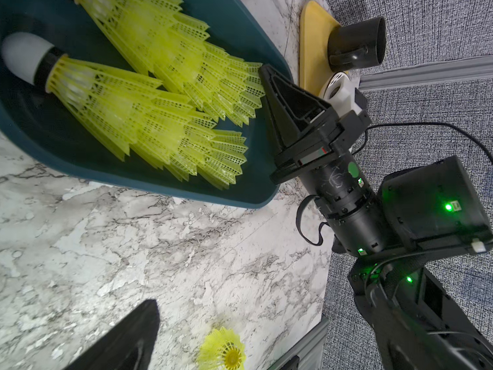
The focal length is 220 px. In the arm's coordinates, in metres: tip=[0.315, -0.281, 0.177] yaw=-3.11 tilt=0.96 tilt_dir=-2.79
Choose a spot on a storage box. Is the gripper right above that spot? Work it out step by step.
Storage box: pixel (130, 184)
Spot straight below the gripper: (108, 222)
Gap right in the image ≈ -0.006 m, after correcting for the viewing angle (in raw pixels, the point is right of the landing spot)
Gap up in the image ≈ 0.040 m
Image right, in the arm's axes = (cos(yaw), sin(yaw)) = (cos(-3.11), sin(-3.11)) = (-1.000, -0.032)
Image up, in the arm's axes = (-sin(yaw), cos(yaw)) = (0.032, -1.000)
Move = gap right × image right + gap up × image up = -0.006 × (-1.000, -0.032) + 0.040 × (0.032, -1.000) = (0.007, -0.040) m
Goal = tip + move = (0.315, -0.281) + (0.007, -0.040) = (0.322, -0.321) m
Length of the move = √(0.007² + (-0.040)²) = 0.041 m
Lined up (within 0.02 m)? 0.041 ≥ 0.02, so no
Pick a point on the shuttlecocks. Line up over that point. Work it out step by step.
Shuttlecocks: pixel (143, 119)
Spot straight below the gripper: (108, 222)
Gap right in the image ≈ 0.015 m
Gap up in the image ≈ 0.079 m
Image right, in the arm's axes = (cos(yaw), sin(yaw)) = (cos(-3.11), sin(-3.11)) = (-1.000, -0.032)
Image up, in the arm's axes = (-sin(yaw), cos(yaw)) = (0.032, -1.000)
Move = gap right × image right + gap up × image up = 0.015 × (-1.000, -0.032) + 0.079 × (0.032, -1.000) = (-0.012, -0.079) m
Goal = tip + move = (0.315, -0.281) + (-0.012, -0.079) = (0.303, -0.360) m
Length of the move = √((-0.012)² + (-0.079)²) = 0.080 m
Already lined up (within 0.02 m)? 0.080 ≥ 0.02, so no
